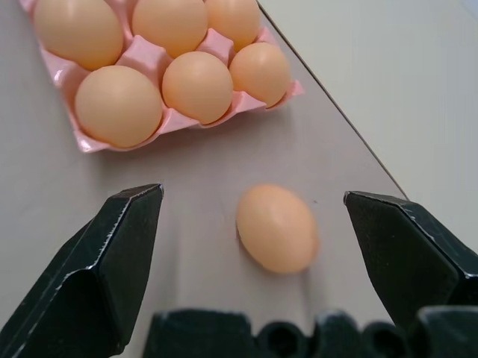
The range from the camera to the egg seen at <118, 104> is 14 cm.
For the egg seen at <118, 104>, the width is 4 cm.
